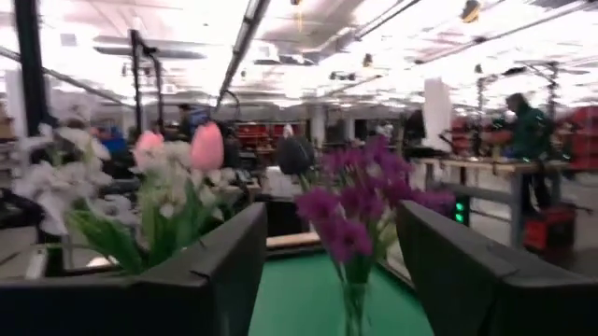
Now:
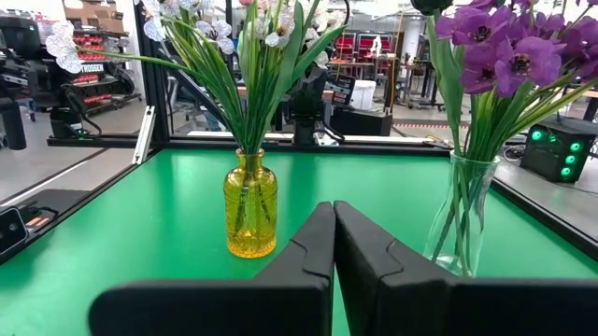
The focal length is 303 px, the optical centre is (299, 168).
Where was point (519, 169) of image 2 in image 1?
hidden
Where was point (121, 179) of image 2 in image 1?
out of view
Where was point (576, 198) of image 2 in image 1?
hidden
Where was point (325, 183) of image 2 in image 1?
hidden
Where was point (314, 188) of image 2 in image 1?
hidden
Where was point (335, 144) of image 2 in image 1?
hidden
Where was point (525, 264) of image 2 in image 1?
out of view
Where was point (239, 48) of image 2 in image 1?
[138, 218]
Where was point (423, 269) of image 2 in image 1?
on the gripper
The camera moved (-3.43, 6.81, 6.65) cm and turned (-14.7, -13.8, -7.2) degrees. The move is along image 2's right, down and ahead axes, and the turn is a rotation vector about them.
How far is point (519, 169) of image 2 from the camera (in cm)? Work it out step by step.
Same point in image 1: hidden, so can't triangulate
Estimated depth ~ 335.0 cm
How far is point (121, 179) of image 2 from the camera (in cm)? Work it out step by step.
Same point in image 1: out of view, so can't triangulate
Estimated depth ~ 59.8 cm
